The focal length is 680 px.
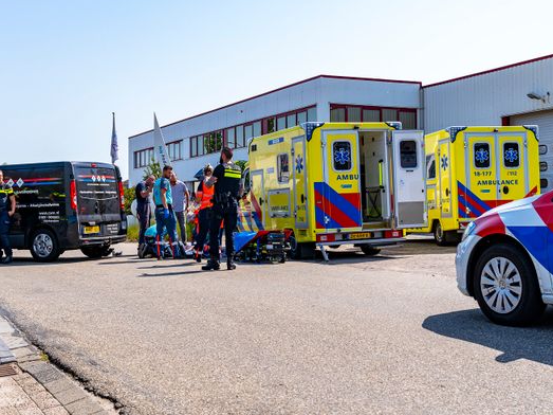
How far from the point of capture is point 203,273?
10.7 meters

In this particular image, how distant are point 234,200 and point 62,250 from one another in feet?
13.4

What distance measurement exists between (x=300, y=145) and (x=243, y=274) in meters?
3.63

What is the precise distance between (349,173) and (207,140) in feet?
102

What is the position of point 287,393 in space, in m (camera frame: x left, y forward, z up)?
(-0.06, 4.19, -1.13)

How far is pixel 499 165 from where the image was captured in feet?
51.8

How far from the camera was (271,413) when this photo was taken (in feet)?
12.6

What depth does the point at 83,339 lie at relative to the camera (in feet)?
19.1

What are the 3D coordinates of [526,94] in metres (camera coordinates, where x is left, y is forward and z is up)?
(-9.22, 25.87, 4.17)

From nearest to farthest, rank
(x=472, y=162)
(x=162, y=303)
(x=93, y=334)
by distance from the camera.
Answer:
1. (x=93, y=334)
2. (x=162, y=303)
3. (x=472, y=162)

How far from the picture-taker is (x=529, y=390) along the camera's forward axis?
13.8ft

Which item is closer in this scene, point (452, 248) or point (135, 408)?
point (135, 408)

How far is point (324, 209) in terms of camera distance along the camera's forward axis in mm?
13093

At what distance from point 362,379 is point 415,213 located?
9.99 m

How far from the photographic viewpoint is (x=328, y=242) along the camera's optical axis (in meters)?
13.1

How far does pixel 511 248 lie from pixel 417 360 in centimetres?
182

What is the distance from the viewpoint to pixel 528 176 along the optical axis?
1590 cm

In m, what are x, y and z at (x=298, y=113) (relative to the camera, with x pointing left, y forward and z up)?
(-1.08, 33.66, 4.60)

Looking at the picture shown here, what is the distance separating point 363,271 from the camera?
35.9ft

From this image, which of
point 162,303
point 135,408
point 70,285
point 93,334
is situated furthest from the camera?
point 70,285

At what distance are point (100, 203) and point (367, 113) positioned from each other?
2103 centimetres

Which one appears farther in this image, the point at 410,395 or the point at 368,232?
the point at 368,232

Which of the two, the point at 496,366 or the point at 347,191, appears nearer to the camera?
the point at 496,366
